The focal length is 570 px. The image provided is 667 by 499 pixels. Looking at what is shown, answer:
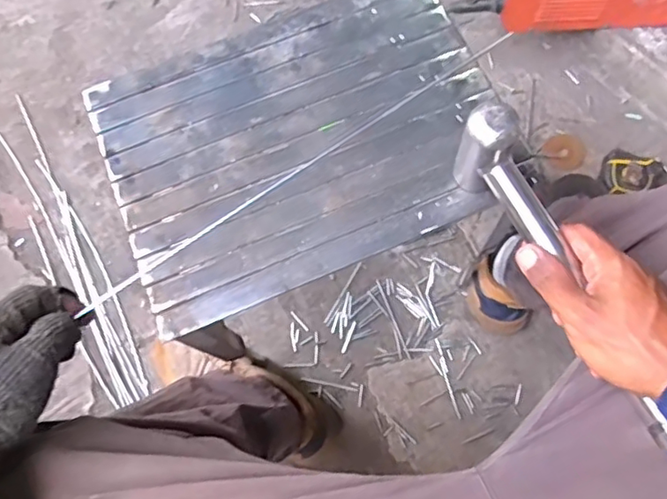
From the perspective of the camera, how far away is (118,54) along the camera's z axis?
1.020 m

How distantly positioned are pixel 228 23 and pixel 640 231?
2.578 feet

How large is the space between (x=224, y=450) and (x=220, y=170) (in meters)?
0.231

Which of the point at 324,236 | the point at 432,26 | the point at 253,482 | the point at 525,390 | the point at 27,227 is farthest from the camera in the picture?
the point at 27,227

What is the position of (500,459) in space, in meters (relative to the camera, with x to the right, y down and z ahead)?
(0.116, 0.146, 0.400)

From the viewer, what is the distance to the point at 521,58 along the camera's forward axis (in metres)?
0.964

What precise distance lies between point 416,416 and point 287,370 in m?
0.195

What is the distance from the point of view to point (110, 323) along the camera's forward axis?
870 millimetres

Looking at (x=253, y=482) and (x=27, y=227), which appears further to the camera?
(x=27, y=227)

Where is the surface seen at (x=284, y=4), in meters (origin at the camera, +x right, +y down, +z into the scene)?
(-0.089, -0.444, 1.029)

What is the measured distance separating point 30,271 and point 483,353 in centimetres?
71.1

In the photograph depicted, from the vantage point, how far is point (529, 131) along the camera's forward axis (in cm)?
91.6

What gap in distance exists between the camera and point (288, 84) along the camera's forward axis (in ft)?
1.723

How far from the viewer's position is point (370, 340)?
0.847 metres

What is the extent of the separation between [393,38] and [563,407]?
354 millimetres

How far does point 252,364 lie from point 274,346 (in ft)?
0.275

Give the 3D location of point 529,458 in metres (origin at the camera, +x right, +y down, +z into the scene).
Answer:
(0.135, 0.143, 0.396)

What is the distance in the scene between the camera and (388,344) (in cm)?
84.2

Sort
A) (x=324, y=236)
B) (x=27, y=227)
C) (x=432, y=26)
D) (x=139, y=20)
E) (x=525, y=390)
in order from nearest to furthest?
(x=324, y=236) < (x=432, y=26) < (x=525, y=390) < (x=27, y=227) < (x=139, y=20)

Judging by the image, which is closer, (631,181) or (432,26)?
(432,26)

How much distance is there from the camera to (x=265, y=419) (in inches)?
25.15

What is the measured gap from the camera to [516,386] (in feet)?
2.648

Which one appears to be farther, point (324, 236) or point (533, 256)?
point (324, 236)
